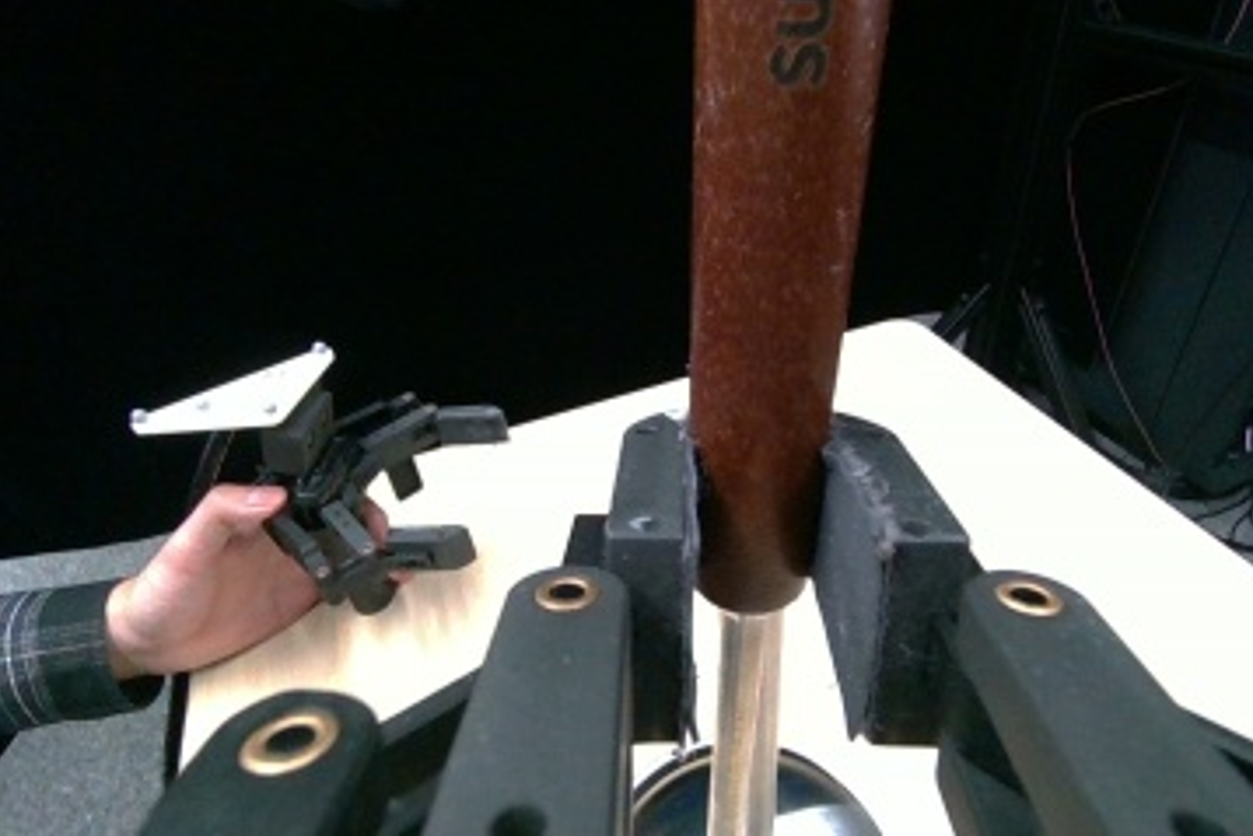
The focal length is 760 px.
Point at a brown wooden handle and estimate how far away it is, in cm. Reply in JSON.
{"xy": [789, 50], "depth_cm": 7.0}
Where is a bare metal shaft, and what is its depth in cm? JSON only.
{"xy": [743, 627], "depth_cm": 10.7}
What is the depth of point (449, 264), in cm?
87.7
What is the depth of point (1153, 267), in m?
1.325
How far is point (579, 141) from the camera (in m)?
0.870
